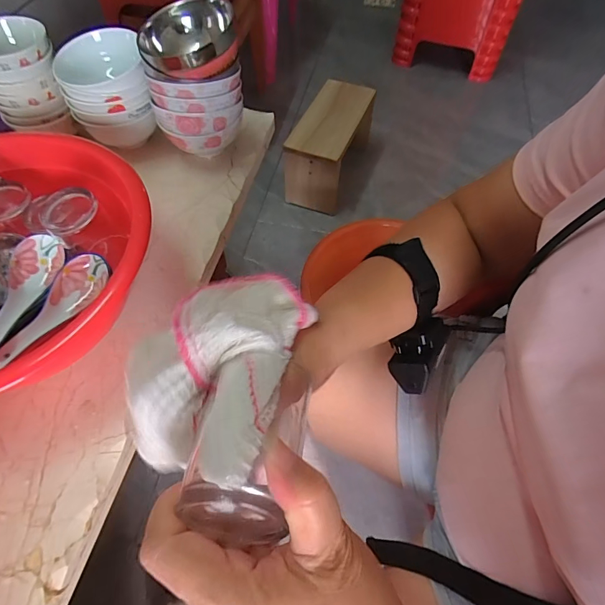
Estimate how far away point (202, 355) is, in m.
0.191
